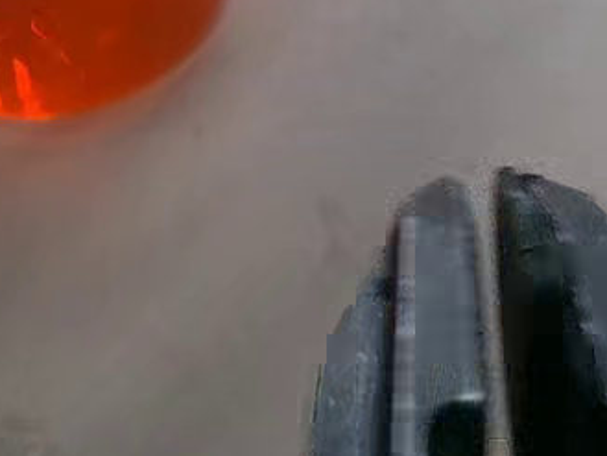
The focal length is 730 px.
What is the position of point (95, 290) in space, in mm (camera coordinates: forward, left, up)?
(154, 41, -12)

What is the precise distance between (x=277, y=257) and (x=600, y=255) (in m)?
0.08

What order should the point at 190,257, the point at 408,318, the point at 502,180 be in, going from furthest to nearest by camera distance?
the point at 190,257
the point at 502,180
the point at 408,318

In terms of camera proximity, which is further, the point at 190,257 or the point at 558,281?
the point at 190,257

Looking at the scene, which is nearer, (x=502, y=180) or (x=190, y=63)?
(x=502, y=180)

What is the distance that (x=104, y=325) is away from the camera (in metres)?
0.15

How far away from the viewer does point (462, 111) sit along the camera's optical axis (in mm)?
151

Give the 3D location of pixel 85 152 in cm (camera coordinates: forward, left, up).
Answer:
(17.1, 4.8, 1.7)

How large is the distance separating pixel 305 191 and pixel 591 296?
90mm

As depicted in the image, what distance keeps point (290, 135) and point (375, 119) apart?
0.02m

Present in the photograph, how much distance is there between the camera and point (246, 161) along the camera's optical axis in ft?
0.52

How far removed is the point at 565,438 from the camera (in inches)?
2.61

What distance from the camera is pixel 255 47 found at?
0.567 feet

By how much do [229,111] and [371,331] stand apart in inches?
4.18

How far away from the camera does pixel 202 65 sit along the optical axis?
17.5cm

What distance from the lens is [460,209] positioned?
8.1cm

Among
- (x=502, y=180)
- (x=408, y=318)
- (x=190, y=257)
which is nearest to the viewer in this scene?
(x=408, y=318)

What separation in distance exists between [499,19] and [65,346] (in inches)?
4.46

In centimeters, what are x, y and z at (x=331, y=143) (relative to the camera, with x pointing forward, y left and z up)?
(15.6, -0.6, 1.8)

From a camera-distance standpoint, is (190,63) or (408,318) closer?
(408,318)

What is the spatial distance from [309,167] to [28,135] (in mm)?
69

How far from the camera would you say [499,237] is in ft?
0.28

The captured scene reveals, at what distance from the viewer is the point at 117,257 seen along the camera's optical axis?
157 millimetres
